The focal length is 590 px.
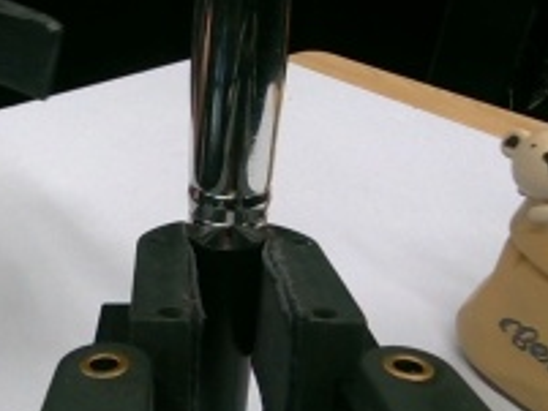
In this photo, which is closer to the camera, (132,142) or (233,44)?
(233,44)

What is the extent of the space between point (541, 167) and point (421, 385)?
149 mm

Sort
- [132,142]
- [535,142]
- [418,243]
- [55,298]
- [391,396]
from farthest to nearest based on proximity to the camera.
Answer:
[132,142] > [418,243] > [55,298] > [535,142] > [391,396]

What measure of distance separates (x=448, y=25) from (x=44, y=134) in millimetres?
1159

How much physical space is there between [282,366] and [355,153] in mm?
346

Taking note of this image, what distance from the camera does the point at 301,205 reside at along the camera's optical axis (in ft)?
1.159

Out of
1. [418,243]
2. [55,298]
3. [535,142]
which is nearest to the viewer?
[535,142]

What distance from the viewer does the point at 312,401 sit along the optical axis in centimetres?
7.6

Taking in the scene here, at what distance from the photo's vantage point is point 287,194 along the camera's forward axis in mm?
364

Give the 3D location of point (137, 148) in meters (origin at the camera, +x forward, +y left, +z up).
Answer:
(0.406, 0.095, 0.040)

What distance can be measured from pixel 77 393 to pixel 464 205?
1.089 feet

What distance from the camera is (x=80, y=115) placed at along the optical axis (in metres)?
0.449

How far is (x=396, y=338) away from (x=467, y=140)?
219mm

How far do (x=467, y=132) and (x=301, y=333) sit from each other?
1.331ft

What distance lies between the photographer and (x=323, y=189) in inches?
14.60

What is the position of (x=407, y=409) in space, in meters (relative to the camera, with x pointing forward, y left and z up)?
(0.063, -0.014, -0.021)

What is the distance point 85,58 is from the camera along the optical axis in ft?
3.277

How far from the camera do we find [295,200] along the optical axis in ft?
1.177

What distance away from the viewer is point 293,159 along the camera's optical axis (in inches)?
15.90

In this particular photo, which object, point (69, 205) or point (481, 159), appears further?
point (481, 159)

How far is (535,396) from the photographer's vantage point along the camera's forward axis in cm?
22.2

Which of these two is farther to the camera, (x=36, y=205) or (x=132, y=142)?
(x=132, y=142)

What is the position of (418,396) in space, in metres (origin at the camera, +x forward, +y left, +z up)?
(0.066, -0.015, -0.021)
